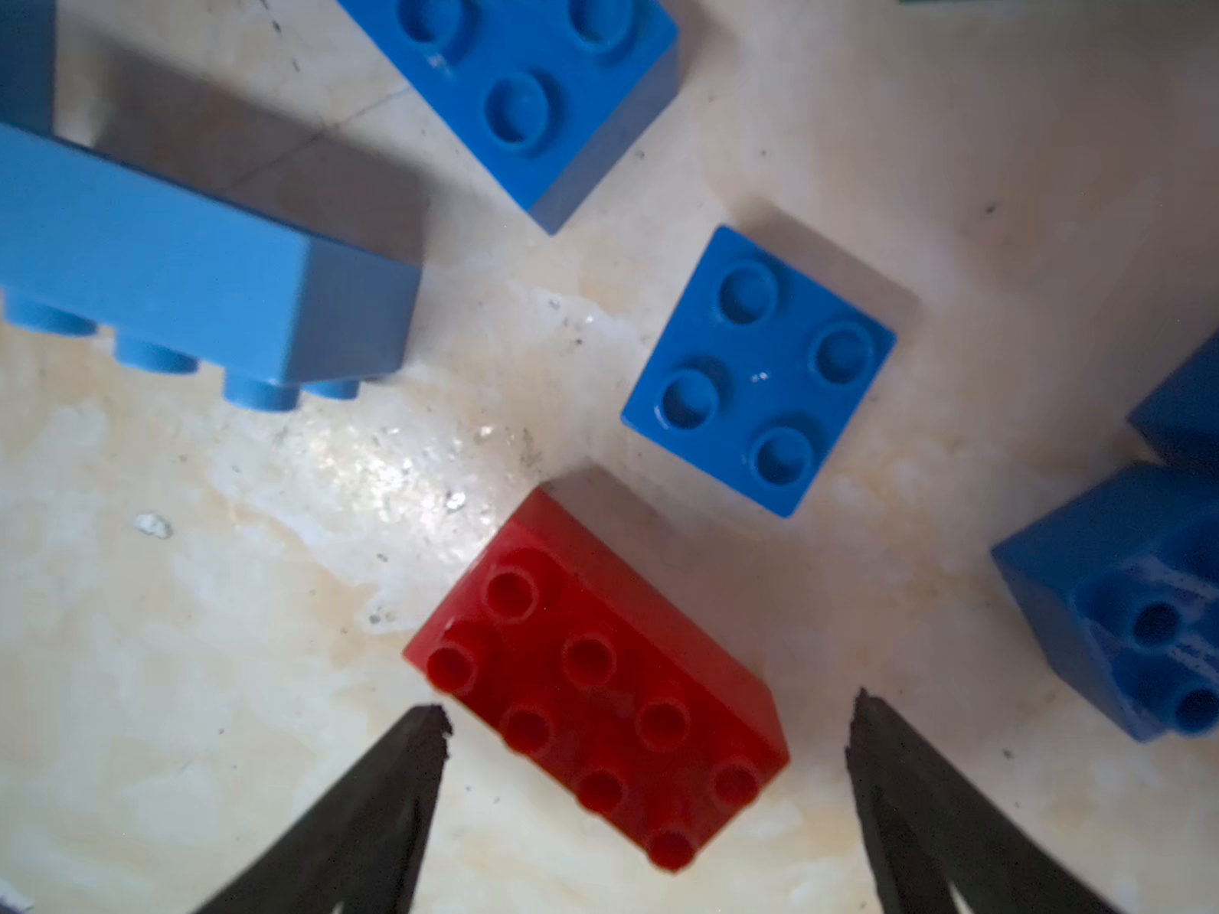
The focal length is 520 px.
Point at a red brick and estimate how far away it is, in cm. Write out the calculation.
Pixel: (596, 709)
Edges: (469, 570), (741, 811)
Size in pixels = √((741 - 469)² + (811 - 570)²) = 363 px
True size ≈ 5.8 cm
Depth = focal length × true size / size in pixels = 520 × 5.8 / 363 = 8.3 cm
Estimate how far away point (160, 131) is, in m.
0.094
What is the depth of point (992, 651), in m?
0.107
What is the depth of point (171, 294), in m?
0.068
